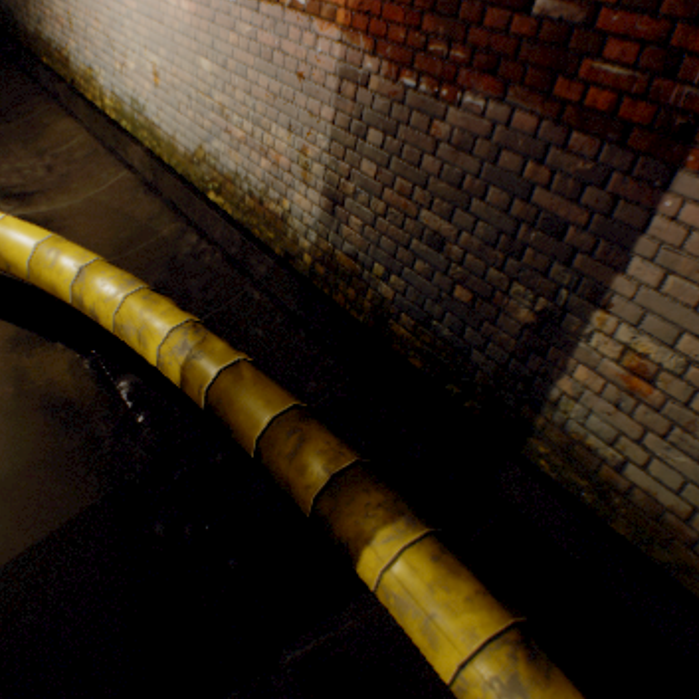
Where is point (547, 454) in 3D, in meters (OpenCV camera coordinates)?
(0.97, 0.53, 3.41)

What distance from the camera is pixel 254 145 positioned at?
482 centimetres

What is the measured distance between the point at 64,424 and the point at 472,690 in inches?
110

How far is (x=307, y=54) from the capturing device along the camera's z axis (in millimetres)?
4102

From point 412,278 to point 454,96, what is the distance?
102 centimetres

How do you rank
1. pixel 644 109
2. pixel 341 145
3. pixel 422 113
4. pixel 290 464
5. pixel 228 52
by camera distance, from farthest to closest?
pixel 228 52 > pixel 341 145 > pixel 422 113 > pixel 290 464 > pixel 644 109

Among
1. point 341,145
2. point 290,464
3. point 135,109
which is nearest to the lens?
point 290,464

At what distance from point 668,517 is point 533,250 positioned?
1.32 m

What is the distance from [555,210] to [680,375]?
0.87 meters

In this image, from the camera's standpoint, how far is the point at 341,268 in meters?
4.34

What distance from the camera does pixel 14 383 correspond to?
13.4 feet

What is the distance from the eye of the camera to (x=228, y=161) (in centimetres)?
516

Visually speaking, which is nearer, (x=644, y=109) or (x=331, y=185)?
(x=644, y=109)

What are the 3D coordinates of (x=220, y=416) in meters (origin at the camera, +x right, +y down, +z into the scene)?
(-0.74, 0.38, 3.53)

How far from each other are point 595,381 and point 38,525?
291cm

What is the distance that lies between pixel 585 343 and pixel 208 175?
3621 mm

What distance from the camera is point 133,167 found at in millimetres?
6435

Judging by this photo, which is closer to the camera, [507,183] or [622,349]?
[622,349]

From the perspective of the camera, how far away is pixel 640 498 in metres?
3.09

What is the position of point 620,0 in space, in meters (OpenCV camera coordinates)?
(1.01, -1.33, 2.63)

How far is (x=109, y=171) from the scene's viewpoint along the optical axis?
21.0ft

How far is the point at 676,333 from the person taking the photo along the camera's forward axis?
9.20 ft

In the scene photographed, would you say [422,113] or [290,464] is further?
[422,113]
